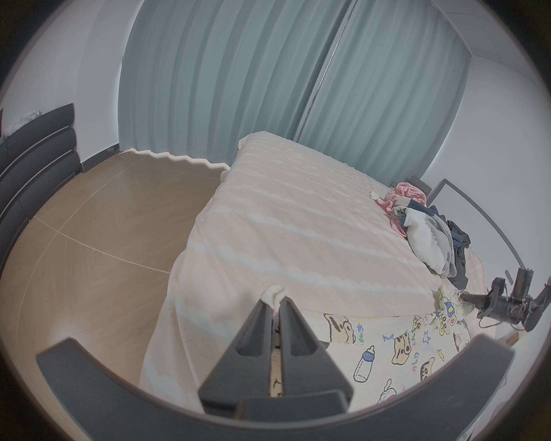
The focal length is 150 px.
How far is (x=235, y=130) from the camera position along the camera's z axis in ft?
3.56

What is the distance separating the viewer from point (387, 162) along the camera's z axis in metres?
1.28

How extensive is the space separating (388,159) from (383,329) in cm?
173.3

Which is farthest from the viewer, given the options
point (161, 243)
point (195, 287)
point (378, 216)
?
point (161, 243)

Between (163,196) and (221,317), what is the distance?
3.083 feet

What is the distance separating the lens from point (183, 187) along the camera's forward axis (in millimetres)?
896

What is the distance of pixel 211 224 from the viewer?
0.20m

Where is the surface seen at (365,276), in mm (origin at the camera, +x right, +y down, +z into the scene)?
(136, 85, 197)

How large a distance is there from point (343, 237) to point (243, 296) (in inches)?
7.99

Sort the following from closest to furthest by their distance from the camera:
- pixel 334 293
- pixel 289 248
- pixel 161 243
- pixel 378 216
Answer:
pixel 334 293 < pixel 289 248 < pixel 378 216 < pixel 161 243

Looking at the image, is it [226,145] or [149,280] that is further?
[226,145]

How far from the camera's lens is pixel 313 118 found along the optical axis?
102.1 centimetres

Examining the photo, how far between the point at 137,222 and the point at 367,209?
98.1 centimetres

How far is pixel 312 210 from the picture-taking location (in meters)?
0.29

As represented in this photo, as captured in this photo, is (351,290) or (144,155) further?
(144,155)

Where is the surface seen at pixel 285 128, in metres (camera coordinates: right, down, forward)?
(0.080, -0.742, 1.089)

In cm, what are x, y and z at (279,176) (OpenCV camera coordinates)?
(1.0, -11.3, 37.5)

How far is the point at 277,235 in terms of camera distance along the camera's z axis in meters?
0.21

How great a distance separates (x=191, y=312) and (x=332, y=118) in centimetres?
139.2

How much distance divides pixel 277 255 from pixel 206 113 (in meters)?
1.32

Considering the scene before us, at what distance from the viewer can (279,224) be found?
22.6cm

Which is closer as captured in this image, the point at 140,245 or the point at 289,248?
the point at 289,248

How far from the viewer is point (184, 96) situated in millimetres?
844
